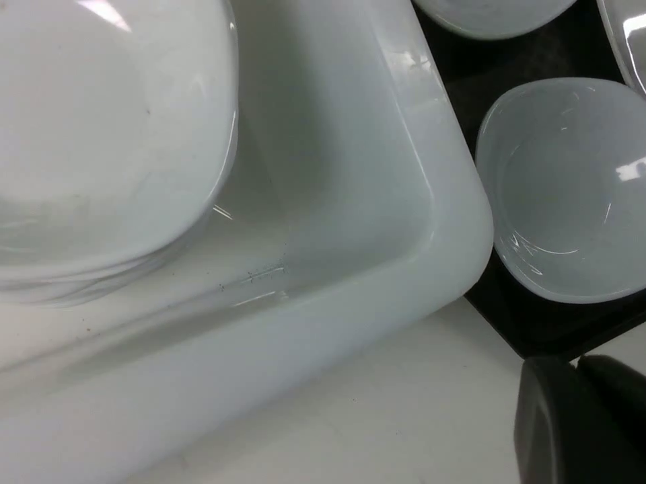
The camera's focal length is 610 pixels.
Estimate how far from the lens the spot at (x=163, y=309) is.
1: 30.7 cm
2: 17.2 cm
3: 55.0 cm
1
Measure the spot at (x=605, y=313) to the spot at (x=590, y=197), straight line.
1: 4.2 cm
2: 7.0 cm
2
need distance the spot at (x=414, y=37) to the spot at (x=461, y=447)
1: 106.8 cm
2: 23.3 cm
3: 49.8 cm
2
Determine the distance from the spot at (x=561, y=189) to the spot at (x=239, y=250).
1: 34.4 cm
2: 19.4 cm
2
